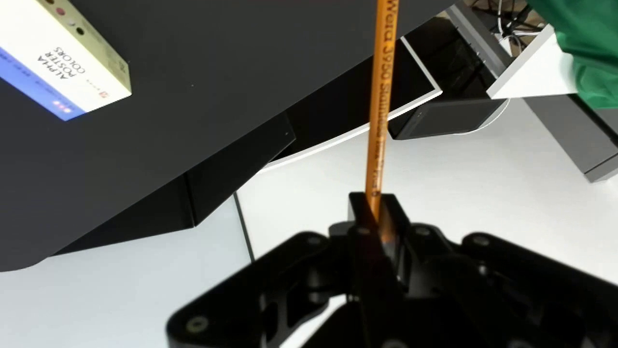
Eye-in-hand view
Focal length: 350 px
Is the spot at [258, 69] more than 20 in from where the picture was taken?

No.

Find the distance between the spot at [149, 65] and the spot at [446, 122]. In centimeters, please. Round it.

119 cm.

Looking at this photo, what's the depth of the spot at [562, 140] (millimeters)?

1713 mm.

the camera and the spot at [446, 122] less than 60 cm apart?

No.

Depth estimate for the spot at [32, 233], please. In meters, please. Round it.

0.57 m.

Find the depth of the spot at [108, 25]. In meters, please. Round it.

0.33 m.

